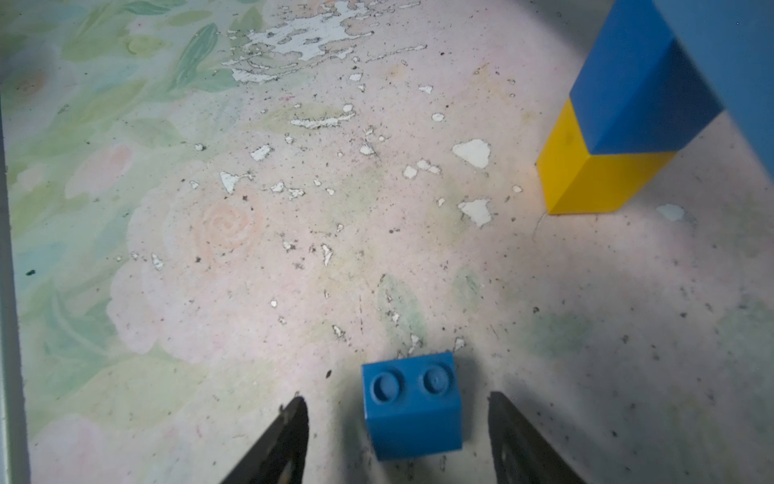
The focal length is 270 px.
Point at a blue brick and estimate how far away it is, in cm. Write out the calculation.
Pixel: (412, 402)
Edge pixels: (405, 359), (420, 456)
Span in pixels = √((420 - 405)² + (456 - 359)²) = 98 px
Actual span ≈ 3.4 cm
Distance = focal length × actual span / span in pixels = 270 × 3.4 / 98 = 9.4 cm
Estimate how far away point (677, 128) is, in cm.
9.3
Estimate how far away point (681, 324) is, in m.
0.117
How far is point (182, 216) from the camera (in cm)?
15.4
